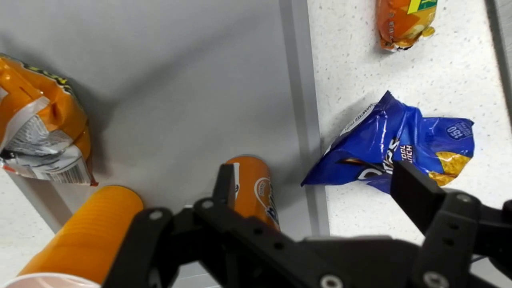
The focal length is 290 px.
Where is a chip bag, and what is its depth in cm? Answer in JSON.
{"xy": [394, 144], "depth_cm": 25.6}
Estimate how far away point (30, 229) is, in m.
0.35
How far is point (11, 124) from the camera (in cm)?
21.7
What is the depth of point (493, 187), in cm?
35.3
